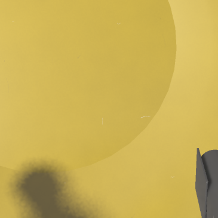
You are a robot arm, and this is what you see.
The camera is separated from the plate at pixel 72,97 by 0.227 m.
The actual distance between the plate at pixel 72,97 and the spot at 190,51 is close to 0.074 m.
The estimated depth of the spot at 13,97 from the camera is 0.222 m.
The spot at 214,16 has a depth from the camera of 0.234 m.
Relative to the camera, the spot at 20,0 sits at a depth of 0.226 m.
The depth at the spot at 28,165 is 0.221 m.
Along the camera's viewing axis, the spot at 190,51 is 0.235 m out.
